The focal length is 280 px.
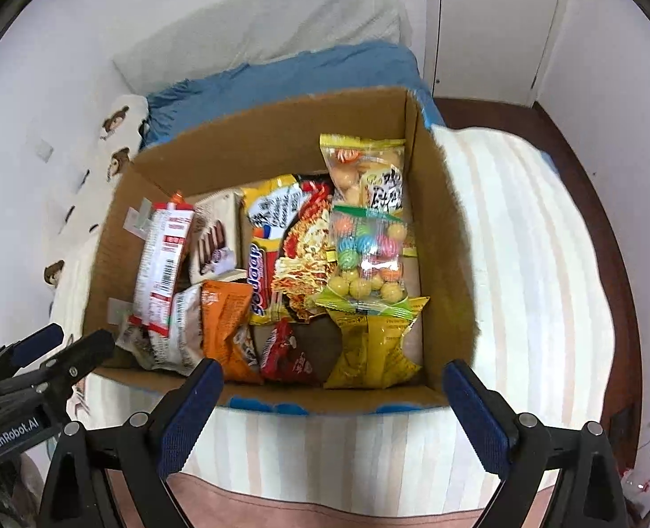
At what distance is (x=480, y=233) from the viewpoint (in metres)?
0.278

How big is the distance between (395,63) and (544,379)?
1.413 meters

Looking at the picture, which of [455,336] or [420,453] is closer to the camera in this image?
[455,336]

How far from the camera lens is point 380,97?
230 millimetres

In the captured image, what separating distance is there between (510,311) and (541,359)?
6.7 cm

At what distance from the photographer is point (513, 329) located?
232 mm

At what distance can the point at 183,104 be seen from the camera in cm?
124.8

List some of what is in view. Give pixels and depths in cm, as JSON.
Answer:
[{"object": "cardboard box", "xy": [281, 140], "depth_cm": 29.1}, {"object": "bed", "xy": [525, 257], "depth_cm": 25.5}]

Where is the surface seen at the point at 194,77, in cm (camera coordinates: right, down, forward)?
(-83.0, -120.5, 130.8)

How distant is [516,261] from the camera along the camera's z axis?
0.839 ft

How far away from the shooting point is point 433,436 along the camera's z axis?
0.712 ft

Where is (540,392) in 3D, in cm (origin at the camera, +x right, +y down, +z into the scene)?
(22.9, 13.1, 20.0)

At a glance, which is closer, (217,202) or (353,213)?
(353,213)

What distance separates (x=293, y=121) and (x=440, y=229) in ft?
0.608

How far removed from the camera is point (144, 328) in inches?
10.82

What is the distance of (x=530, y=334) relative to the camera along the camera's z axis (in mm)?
225

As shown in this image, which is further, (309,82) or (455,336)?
(309,82)

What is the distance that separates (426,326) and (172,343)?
0.877ft
